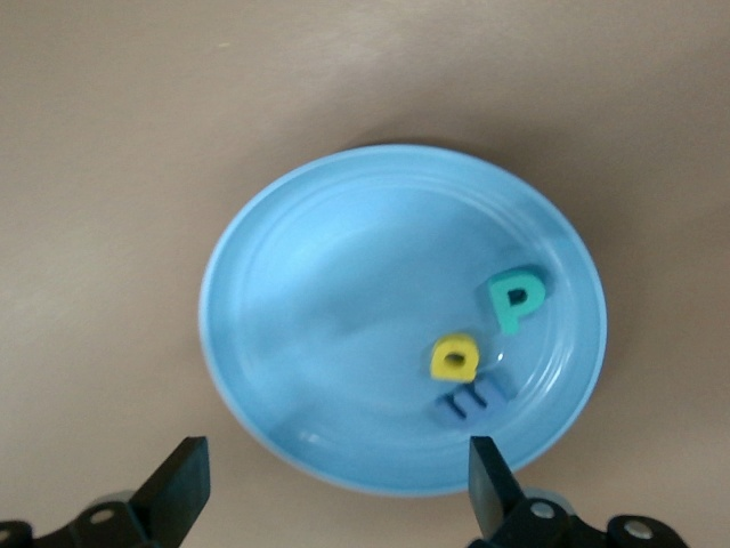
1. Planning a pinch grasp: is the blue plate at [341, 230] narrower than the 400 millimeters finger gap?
Yep
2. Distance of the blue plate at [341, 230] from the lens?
0.217 meters
